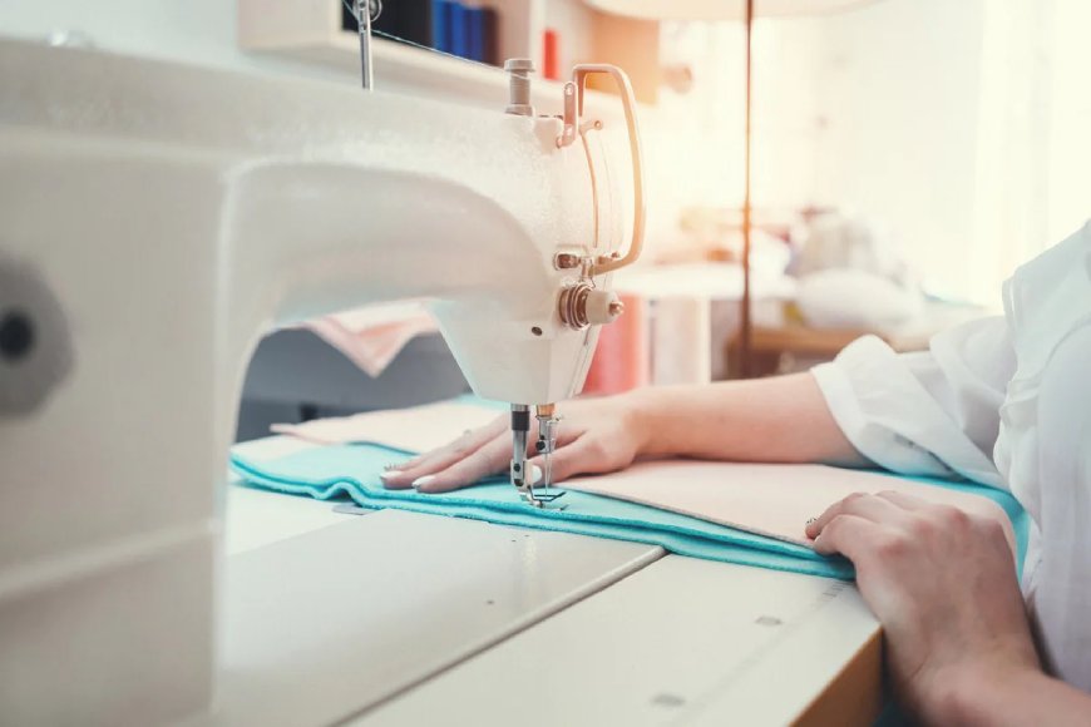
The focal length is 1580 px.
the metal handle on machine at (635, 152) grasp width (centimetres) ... 4.8
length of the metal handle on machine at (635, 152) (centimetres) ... 11.6
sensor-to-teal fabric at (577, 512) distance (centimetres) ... 91.8
